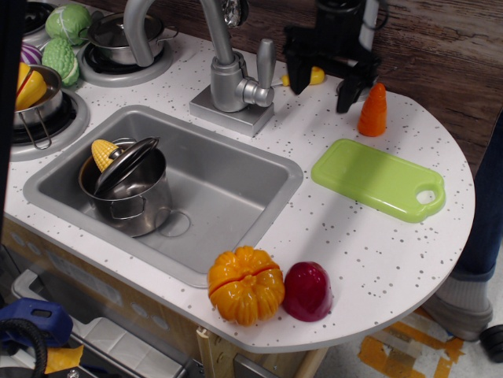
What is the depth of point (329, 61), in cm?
47.0
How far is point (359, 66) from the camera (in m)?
0.454
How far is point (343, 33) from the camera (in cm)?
43.5
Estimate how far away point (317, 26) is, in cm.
44.2
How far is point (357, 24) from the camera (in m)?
0.455
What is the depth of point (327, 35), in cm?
44.2
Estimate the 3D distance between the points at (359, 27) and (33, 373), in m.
0.395
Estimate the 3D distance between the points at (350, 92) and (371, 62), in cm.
3.5
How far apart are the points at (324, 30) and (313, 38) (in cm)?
2.7
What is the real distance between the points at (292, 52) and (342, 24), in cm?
6.5
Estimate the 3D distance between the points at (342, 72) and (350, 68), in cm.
0.8
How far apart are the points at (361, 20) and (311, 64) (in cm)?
6.2
